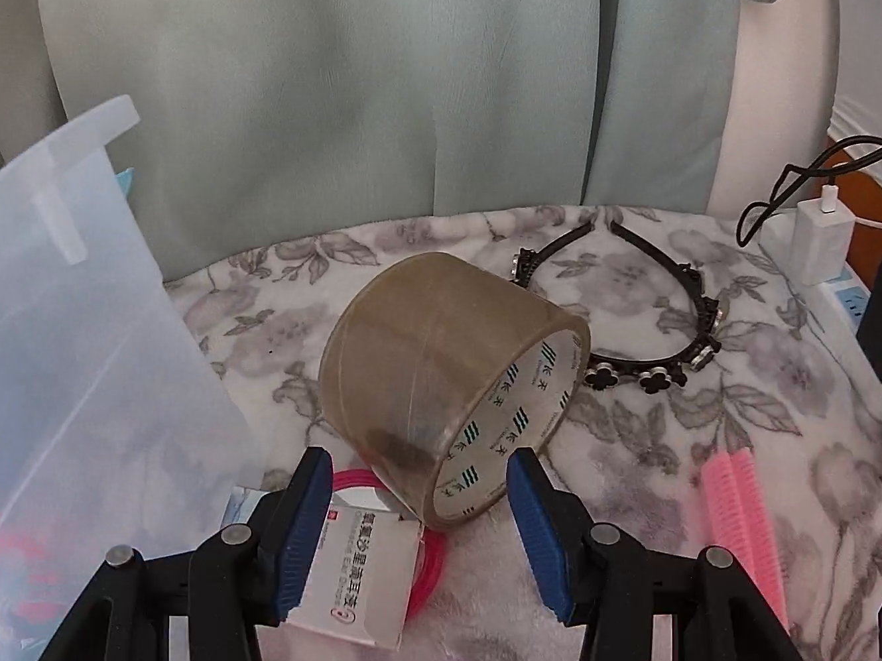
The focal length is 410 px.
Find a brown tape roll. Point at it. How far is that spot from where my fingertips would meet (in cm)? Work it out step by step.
Where the fingertips would meet: pixel (415, 458), depth ≈ 13.1 cm
Brown tape roll: pixel (452, 381), depth ≈ 9.6 cm
Ahead = object depth − fingertip depth = 9.6 − 13.1 = -3.5 cm
Right of the fingertips ≈ 0.9 cm
Down from the fingertips ≈ -2.8 cm
Distance = √(ahead² + right² + down²) = √((-3.5)² + 0.9² + (-2.8)²) = 4.6 cm
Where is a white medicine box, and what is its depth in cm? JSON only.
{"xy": [359, 580], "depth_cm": 10.8}
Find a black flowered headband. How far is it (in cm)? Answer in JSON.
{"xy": [707, 315], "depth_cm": 18.6}
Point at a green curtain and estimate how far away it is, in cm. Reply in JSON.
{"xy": [319, 63], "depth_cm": 19.4}
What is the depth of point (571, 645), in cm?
10.5
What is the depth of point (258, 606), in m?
0.06
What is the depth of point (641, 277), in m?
0.22
